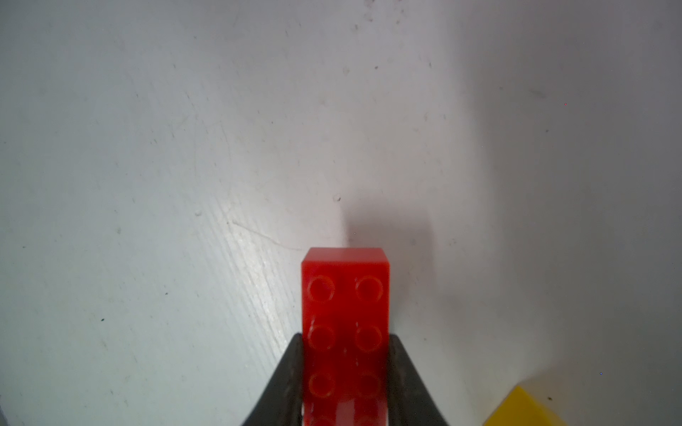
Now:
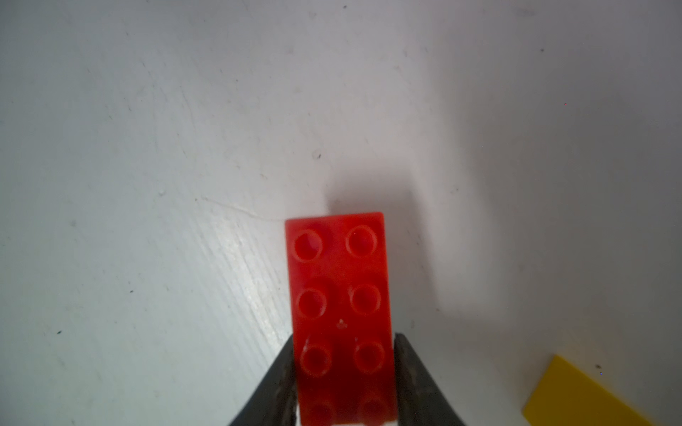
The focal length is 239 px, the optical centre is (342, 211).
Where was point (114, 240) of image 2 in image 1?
[153, 249]
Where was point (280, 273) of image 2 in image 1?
[295, 293]
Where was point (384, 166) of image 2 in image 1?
[395, 214]
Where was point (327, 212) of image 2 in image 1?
[343, 249]
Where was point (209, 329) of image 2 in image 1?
[231, 332]
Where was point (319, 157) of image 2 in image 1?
[339, 200]
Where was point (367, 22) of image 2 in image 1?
[395, 84]
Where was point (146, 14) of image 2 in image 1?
[194, 49]
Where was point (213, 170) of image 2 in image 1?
[244, 200]
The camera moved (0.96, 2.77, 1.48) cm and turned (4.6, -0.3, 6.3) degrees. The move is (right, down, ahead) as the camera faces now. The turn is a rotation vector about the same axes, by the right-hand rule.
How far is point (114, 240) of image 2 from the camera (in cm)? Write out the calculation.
In image 1: (153, 249)
Lens distortion: small
Corrected for the turn = (153, 249) rotated by (-4.6, 0.3, -6.3) degrees = (158, 290)
Disparity in y = 290 − 240 = 50 px
Pixels from centre = 290 − 211 = 79 px
Depth = (focal length × move down − pixels from centre × move ahead) / disparity = (239 × 2.77 − 79 × 1.48) / 50 = (662.03 − 116.92) / 50 = 545.11 / 50 = 10.9 cm
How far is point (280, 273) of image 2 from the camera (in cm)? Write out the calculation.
In image 1: (295, 293)
Lens distortion: small
Corrected for the turn = (295, 293) rotated by (-4.6, 0.3, -6.3) degrees = (305, 320)
Disparity in y = 320 − 273 = 47 px
Pixels from centre = 320 − 211 = 109 px
Depth = (focal length × move down − pixels from centre × move ahead) / disparity = (239 × 2.77 − 109 × 1.48) / 47 = (662.03 − 161.32) / 47 = 500.71 / 47 = 10.7 cm
